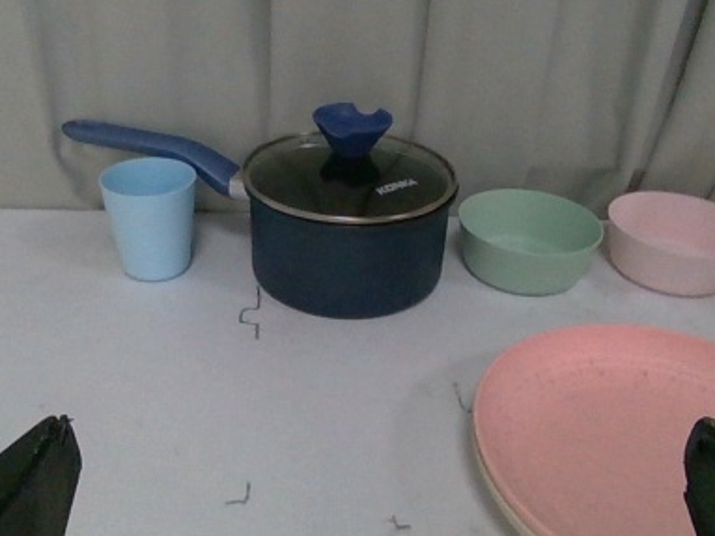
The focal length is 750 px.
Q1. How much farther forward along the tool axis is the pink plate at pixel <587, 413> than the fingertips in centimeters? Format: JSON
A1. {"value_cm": 28.9}

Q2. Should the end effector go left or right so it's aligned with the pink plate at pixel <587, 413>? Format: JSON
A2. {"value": "right"}

